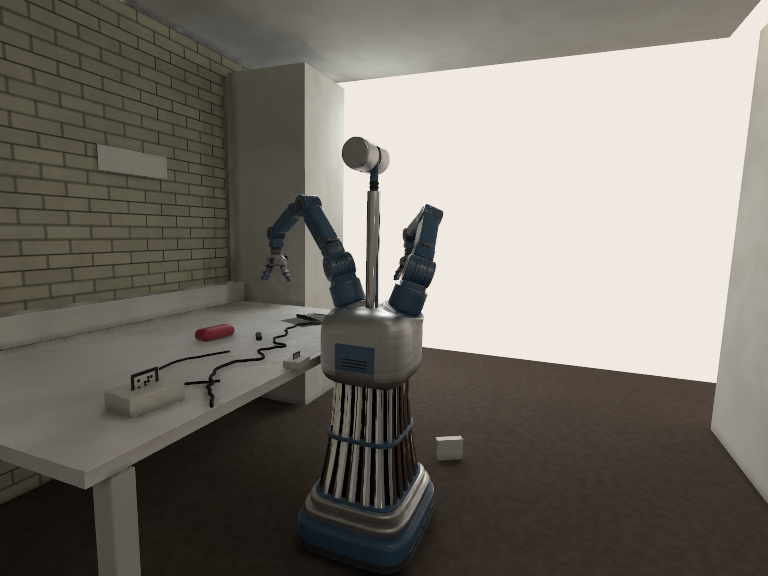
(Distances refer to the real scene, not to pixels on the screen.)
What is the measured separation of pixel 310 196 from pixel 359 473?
117.2 cm

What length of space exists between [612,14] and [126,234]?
2966mm

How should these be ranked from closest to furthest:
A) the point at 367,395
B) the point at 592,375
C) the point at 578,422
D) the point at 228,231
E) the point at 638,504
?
the point at 367,395, the point at 638,504, the point at 578,422, the point at 228,231, the point at 592,375

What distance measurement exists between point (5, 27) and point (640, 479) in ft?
12.054

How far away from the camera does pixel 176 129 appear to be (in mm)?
2726

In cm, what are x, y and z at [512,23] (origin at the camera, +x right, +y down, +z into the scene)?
(74.8, -153.9, 255.1)

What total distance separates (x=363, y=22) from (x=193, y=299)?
1.964 metres

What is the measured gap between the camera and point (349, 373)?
65.08 inches

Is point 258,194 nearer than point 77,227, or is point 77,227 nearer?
point 77,227

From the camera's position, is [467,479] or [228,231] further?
[228,231]

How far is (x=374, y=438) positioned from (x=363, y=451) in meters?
0.064

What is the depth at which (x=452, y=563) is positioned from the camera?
66.66 inches

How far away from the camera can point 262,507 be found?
2.007m

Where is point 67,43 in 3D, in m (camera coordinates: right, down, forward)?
(-1.521, -1.175, 2.107)

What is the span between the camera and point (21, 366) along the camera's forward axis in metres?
1.624

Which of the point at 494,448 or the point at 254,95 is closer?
the point at 494,448

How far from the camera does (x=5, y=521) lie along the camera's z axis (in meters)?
1.874

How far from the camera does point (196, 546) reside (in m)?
1.753

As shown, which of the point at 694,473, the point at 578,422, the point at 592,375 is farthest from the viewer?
the point at 592,375

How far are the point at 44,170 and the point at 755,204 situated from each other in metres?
3.737

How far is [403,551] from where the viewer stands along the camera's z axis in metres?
1.616

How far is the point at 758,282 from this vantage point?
239.2 centimetres

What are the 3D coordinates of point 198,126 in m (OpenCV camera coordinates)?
(-1.221, -1.063, 2.885)
